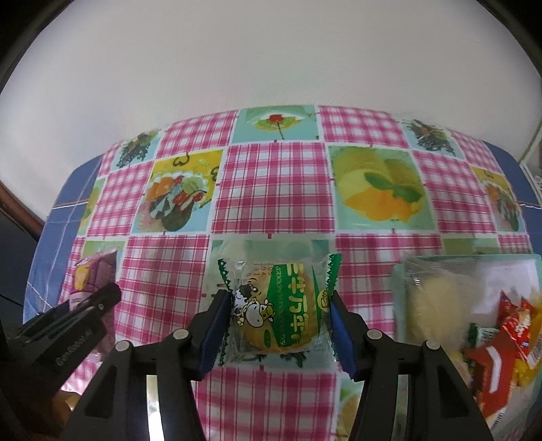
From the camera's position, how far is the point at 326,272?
105 mm

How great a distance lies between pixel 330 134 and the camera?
0.237 meters

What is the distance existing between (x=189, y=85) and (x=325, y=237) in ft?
0.986

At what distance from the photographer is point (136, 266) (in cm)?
20.2

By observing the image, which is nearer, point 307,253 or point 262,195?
point 307,253

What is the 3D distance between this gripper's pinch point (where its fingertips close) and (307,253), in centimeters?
6.7

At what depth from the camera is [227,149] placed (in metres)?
0.246

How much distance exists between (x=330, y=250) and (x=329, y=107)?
0.224 meters

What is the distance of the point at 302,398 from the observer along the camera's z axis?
5.16 inches

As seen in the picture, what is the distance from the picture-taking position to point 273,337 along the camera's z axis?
3.59 inches

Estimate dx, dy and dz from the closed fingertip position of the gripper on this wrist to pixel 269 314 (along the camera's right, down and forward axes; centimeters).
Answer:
(-0.4, -0.1, -3.4)

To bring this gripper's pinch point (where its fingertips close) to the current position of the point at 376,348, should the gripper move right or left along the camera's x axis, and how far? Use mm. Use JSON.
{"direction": "right", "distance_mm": 35}

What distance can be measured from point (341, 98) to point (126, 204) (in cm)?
35.5

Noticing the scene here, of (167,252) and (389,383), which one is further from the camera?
(167,252)

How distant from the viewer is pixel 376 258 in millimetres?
175

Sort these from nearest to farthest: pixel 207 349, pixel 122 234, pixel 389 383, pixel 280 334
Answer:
pixel 389 383, pixel 207 349, pixel 280 334, pixel 122 234

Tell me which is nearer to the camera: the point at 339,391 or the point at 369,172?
the point at 339,391

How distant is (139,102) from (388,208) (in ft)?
1.378

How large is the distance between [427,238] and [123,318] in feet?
1.110

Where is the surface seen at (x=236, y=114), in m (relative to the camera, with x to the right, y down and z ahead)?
(-0.057, -0.188, 0.272)

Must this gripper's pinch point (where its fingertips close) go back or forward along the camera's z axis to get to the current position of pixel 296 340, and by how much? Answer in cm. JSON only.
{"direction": "back", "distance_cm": 3.8}

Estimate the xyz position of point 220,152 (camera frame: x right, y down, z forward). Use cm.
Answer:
(-7.0, -11.2, 24.6)

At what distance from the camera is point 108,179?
0.274 m

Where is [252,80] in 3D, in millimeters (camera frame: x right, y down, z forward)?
(-32, -230, 239)

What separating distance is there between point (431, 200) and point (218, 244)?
0.788 feet

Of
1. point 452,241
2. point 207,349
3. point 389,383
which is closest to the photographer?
point 389,383

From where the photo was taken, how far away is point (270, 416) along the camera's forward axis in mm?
126
